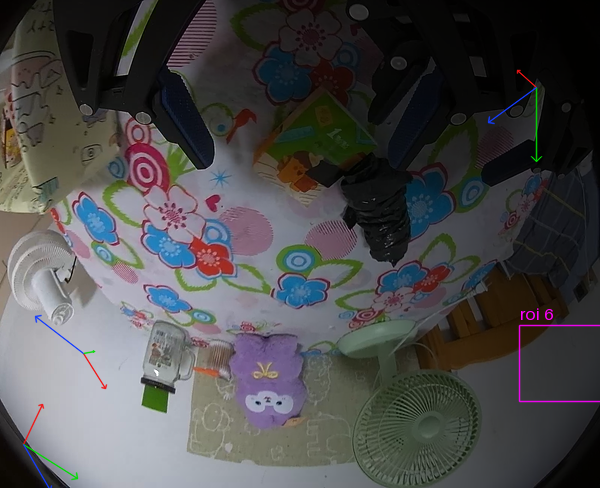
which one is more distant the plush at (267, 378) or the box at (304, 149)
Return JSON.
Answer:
{"result": "plush"}
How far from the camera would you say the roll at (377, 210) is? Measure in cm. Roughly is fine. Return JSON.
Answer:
{"result_cm": 16}
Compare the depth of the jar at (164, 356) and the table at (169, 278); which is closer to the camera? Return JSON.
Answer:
{"result": "table"}
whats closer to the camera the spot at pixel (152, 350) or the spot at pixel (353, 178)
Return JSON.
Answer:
{"result": "spot at pixel (353, 178)"}
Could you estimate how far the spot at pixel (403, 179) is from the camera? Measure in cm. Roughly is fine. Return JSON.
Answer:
{"result_cm": 16}
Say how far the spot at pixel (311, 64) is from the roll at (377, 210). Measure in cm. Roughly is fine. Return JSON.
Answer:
{"result_cm": 11}
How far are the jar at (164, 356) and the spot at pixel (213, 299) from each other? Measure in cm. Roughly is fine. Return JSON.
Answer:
{"result_cm": 19}
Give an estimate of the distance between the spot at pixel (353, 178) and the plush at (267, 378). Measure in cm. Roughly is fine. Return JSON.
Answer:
{"result_cm": 36}
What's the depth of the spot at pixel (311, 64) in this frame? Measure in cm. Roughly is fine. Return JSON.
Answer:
{"result_cm": 12}
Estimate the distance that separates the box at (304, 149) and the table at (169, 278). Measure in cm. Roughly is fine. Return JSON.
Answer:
{"result_cm": 25}
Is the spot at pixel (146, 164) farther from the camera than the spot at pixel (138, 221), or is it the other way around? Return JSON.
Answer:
{"result": "spot at pixel (138, 221)"}
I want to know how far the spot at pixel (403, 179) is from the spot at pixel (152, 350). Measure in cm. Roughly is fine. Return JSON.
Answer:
{"result_cm": 48}
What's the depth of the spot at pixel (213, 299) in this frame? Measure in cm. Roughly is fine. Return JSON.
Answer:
{"result_cm": 31}
